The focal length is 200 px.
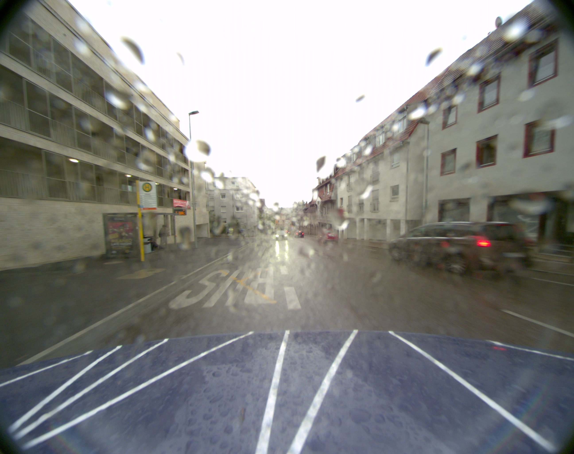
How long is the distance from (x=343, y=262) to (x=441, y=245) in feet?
12.1

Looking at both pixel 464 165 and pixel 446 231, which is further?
pixel 464 165

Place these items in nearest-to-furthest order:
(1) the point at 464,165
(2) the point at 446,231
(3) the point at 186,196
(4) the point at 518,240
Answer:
(4) the point at 518,240
(2) the point at 446,231
(1) the point at 464,165
(3) the point at 186,196

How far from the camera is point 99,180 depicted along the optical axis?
14.8 meters

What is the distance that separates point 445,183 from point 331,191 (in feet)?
67.4

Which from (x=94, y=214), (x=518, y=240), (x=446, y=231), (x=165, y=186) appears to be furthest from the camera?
(x=165, y=186)

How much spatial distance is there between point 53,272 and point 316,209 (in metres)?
45.6

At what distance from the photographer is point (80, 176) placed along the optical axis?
1124 cm

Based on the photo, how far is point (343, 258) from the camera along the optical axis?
10.2m

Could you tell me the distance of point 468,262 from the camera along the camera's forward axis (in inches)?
218

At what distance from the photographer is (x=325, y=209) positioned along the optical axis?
36936mm

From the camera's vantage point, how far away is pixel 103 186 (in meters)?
14.9

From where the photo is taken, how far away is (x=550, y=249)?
4.60m

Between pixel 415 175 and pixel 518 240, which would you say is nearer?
pixel 518 240

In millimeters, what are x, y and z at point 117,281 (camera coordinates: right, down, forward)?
(-5359, 1624, 6330)

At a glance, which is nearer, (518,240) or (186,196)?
(518,240)

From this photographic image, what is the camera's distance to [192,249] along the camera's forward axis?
15.8 metres

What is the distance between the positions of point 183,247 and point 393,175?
1895 cm

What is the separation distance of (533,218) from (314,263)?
9.22m

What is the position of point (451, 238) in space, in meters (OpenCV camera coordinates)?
(5.03, 0.29, 6.21)

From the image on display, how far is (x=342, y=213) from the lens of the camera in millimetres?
28954

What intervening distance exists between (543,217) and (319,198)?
106 ft

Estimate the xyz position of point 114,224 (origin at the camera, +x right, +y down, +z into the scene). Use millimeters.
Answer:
(-9039, -275, 10467)
